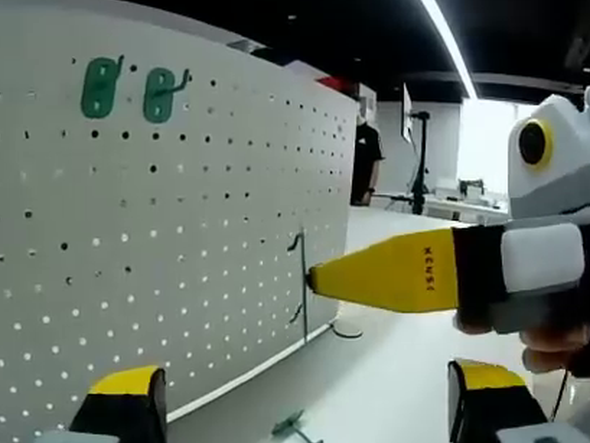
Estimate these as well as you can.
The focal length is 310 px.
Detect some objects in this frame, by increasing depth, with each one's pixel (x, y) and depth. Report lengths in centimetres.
1. green hook: [101, 74], 16.1 cm
2. green hook: [160, 87], 20.2 cm
3. black tripod stand: [419, 189], 218.9 cm

